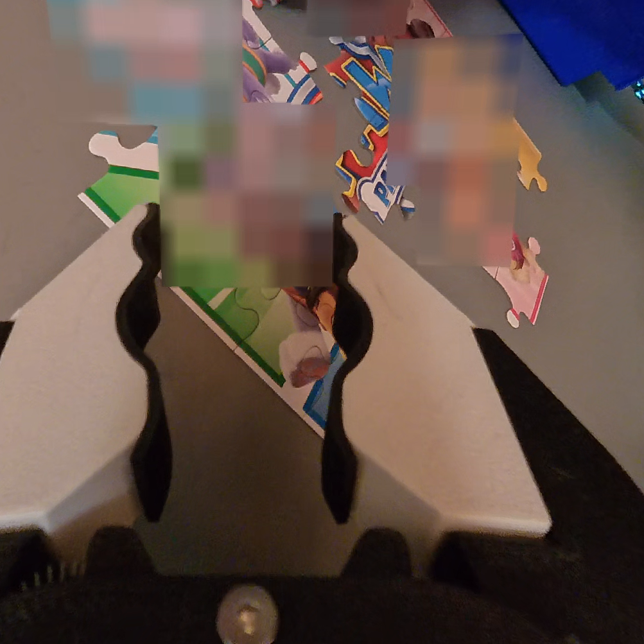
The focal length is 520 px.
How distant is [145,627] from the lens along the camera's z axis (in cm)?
5.1

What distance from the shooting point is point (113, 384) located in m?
0.078

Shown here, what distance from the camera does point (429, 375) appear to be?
0.087m

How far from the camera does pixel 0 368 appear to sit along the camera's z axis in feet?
0.258

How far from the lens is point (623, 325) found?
0.345 meters

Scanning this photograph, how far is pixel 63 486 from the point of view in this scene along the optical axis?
2.55 inches

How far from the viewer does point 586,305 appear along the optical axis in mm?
321
